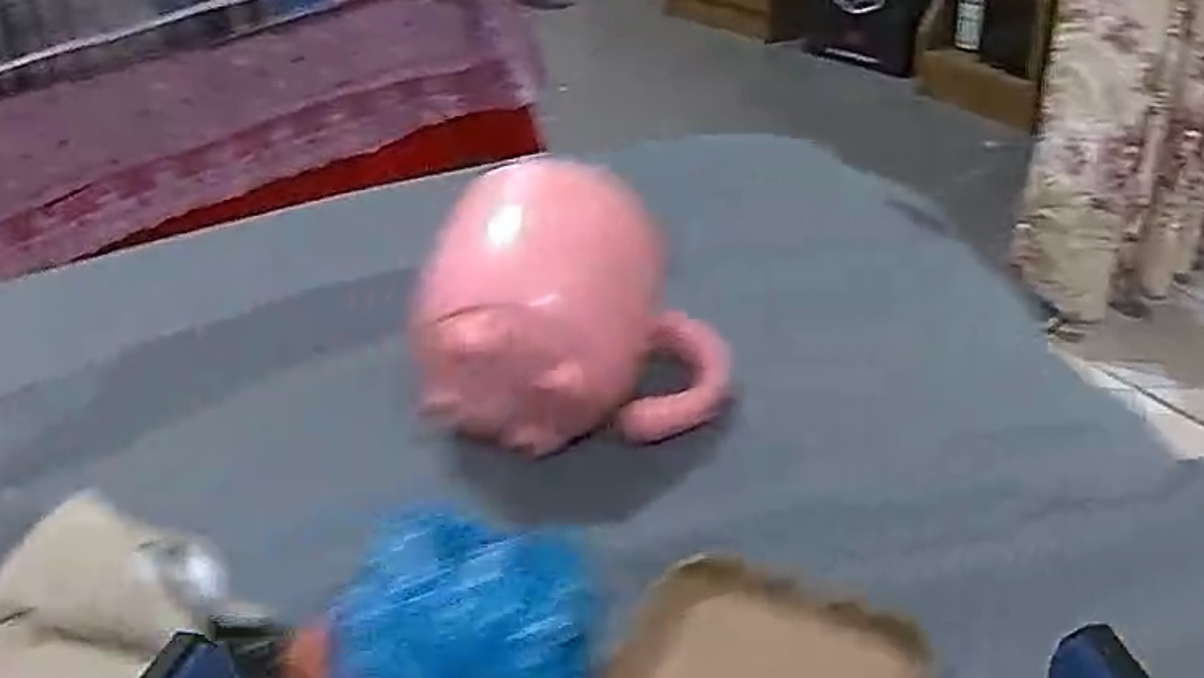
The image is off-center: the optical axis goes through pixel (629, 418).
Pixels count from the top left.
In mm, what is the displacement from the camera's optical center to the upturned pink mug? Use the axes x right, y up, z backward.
-25, 16, -288
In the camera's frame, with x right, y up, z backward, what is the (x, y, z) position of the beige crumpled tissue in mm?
-149, -66, -229
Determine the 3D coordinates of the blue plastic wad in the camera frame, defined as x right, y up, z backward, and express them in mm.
-34, -56, -185
